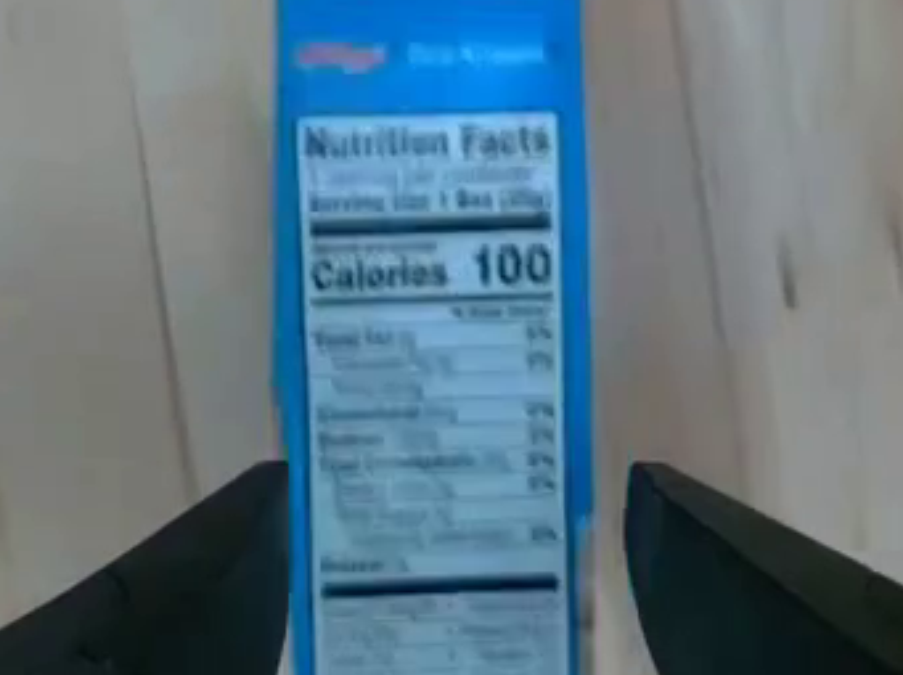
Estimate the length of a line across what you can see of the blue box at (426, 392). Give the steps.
Physical size ≈ 4.5 cm
Opposite edges: (280, 396), (592, 389)
Size in pixels = √((592 - 280)² + (396 - 389)²) = 312 px
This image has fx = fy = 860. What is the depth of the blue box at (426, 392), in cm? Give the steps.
Depth = focal length · physical size / size in pixels = 860 · 4.5 / 312 = 12.4 cm
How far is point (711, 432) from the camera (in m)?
0.19
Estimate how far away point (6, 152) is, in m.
0.19
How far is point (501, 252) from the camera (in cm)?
12.4
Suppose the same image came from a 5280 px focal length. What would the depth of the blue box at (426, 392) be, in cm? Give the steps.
Depth = focal length · physical size / size in pixels = 5280 · 4.5 / 312 = 76.2 cm
